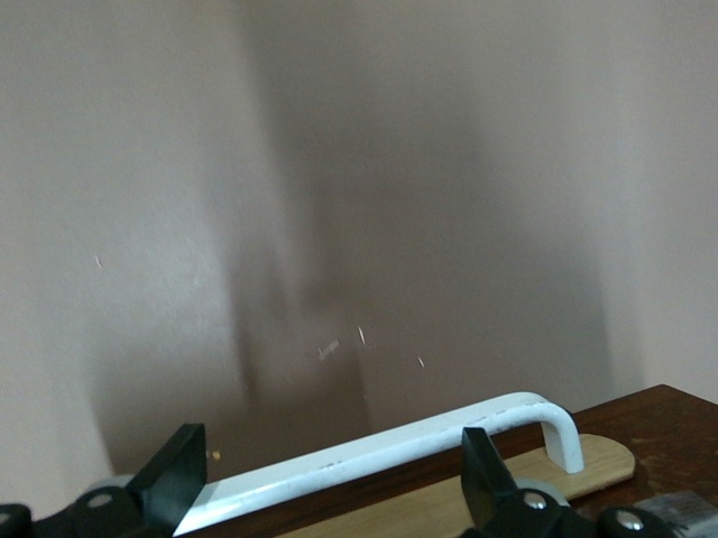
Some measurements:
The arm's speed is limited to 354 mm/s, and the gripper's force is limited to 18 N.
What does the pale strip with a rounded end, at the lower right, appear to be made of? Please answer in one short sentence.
It appears to be made of light-coloured wood.

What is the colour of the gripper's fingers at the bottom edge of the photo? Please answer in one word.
Black

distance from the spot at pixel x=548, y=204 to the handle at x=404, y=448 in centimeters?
22.4

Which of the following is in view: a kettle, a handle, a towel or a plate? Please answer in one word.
Handle

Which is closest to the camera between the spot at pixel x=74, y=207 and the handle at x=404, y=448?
handle at x=404, y=448

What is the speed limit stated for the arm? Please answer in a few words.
354 mm/s

